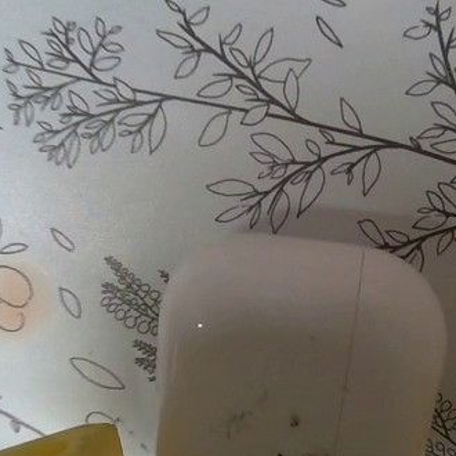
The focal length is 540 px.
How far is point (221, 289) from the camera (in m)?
0.08
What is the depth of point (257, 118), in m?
0.09
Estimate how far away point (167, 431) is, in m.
0.09
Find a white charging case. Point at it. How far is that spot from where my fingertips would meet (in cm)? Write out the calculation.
Where the fingertips would meet: at (299, 446), depth ≈ 9.3 cm
White charging case: at (299, 366), depth ≈ 7.9 cm
Ahead = object depth − fingertip depth = 7.9 − 9.3 = -1.4 cm
Right of the fingertips ≈ 0.0 cm
Down from the fingertips ≈ -1.7 cm
Total distance = √(ahead² + right² + down²) = √((-1.4)² + 0.0² + (-1.7)²) = 2.2 cm
